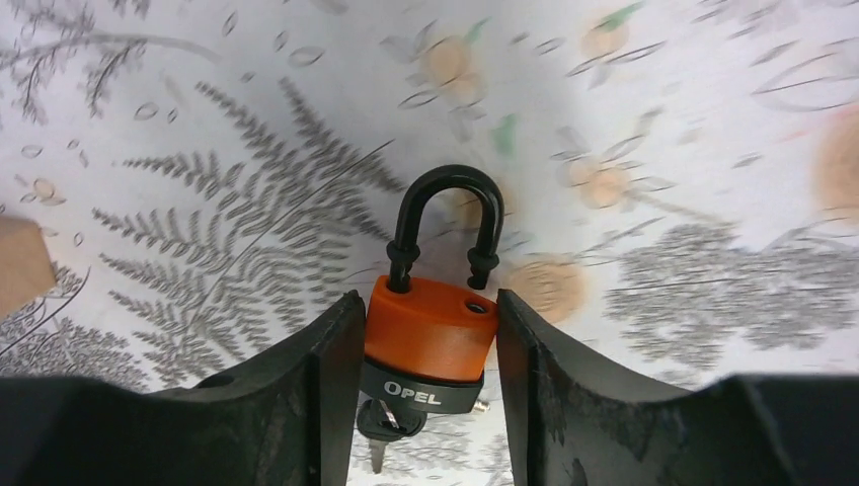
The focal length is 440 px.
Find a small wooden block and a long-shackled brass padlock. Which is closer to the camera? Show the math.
Small wooden block: at (27, 280), depth ≈ 16.9 cm
Long-shackled brass padlock: at (431, 319), depth ≈ 13.1 cm
Depths: 13.1 < 16.9
Closer: long-shackled brass padlock
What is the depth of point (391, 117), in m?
0.133
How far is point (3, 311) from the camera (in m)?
0.163
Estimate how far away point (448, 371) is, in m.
0.136
